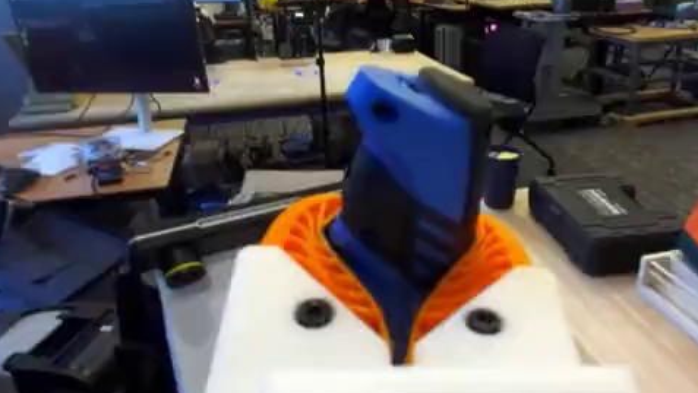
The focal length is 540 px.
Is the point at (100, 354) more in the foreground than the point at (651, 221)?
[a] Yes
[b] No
[a]

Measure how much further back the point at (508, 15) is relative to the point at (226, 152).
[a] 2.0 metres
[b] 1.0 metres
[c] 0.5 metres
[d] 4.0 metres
[b]

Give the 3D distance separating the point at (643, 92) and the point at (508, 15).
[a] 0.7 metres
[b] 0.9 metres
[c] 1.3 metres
[c]

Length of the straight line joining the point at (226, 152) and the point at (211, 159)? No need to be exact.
0.1 metres

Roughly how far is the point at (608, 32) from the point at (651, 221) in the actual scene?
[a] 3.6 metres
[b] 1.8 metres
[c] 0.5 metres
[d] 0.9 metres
[a]

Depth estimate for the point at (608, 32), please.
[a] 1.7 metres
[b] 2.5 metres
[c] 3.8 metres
[c]

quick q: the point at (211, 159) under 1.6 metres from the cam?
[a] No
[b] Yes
[a]

